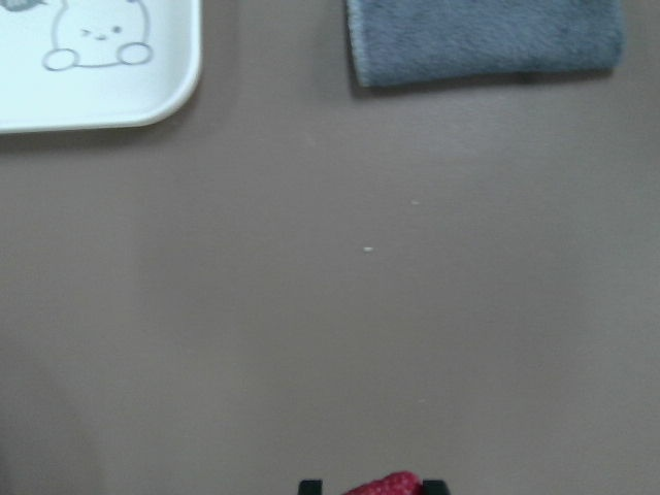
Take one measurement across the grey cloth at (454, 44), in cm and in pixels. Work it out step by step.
Real span ~ 12.3 cm
Edges: (350, 44), (623, 44)
Span in the image = 623 - 350 = 273 px
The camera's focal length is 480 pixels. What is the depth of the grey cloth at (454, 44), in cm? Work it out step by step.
Depth = focal length * real span / span in the image = 480 * 12.3 / 273 = 21.6 cm
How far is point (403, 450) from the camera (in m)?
0.218
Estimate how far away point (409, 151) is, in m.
0.232
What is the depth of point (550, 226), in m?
0.221
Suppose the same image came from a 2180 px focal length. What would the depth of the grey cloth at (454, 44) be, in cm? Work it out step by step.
Depth = focal length * real span / span in the image = 2180 * 12.3 / 273 = 98.2 cm
